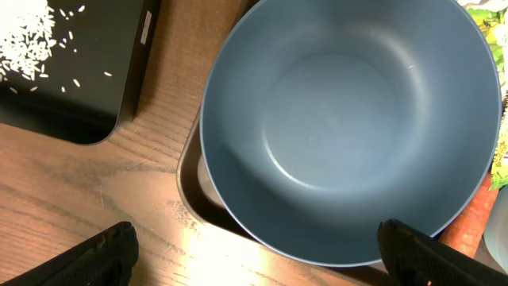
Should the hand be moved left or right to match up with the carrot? right
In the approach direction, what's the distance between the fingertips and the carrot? 90 millimeters
